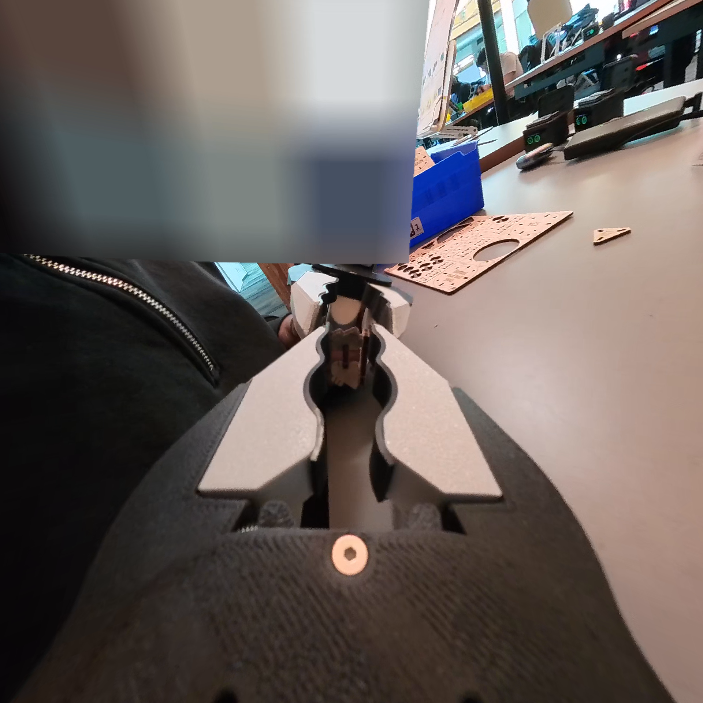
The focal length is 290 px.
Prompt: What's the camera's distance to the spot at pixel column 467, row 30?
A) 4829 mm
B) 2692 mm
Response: A

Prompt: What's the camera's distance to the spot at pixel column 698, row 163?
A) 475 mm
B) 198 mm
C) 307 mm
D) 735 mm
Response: C

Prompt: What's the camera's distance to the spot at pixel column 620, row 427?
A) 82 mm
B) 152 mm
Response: B

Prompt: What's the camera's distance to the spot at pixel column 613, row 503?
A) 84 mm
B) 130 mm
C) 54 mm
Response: B

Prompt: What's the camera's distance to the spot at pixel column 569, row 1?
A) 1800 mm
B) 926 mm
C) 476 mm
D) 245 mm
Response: A

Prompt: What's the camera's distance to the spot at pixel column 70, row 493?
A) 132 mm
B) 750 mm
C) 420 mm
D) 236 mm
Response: A

